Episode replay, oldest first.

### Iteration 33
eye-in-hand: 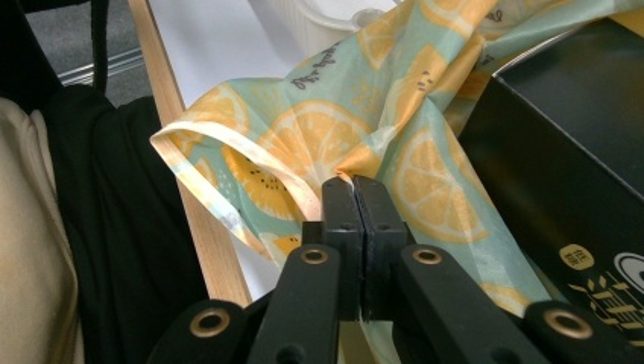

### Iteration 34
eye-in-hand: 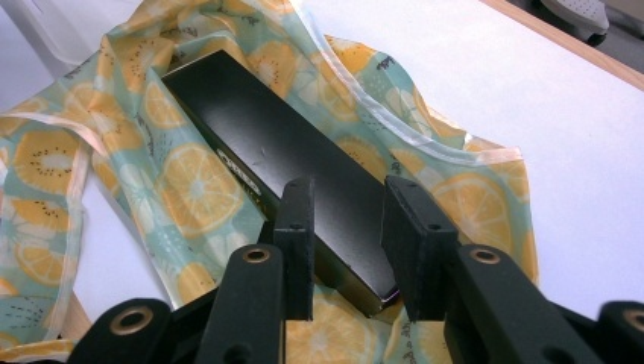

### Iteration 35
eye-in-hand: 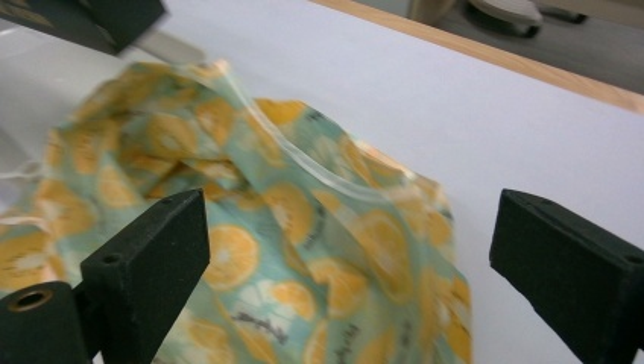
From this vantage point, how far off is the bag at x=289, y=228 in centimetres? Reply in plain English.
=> I'd estimate 21.3 cm.
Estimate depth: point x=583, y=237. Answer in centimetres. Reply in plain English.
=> That's 6.8 cm.
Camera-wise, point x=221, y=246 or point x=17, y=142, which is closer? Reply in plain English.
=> Point x=221, y=246.
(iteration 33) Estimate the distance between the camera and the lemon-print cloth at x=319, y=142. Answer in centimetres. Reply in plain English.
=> Looks like 10.8 cm.
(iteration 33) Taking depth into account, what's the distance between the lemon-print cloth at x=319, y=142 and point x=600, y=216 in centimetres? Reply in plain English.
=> 8.4 cm or so.
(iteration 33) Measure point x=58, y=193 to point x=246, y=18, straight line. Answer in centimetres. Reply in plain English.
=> ~16.9 cm
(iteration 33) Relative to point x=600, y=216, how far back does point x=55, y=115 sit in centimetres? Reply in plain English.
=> Point x=55, y=115 sits 16.4 cm further back.
